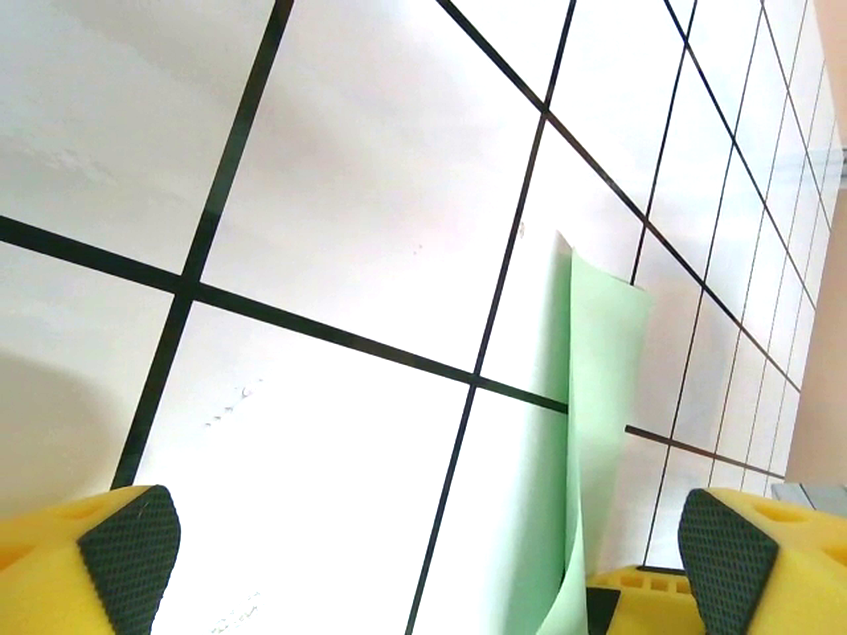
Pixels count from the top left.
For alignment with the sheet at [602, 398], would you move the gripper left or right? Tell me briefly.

Relative to the gripper, the sheet at [602, 398] is on the right.

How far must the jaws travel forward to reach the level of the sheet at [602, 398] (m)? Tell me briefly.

Along the tool axis, the sheet at [602, 398] sits beyond the tool tip by 0.135 metres.

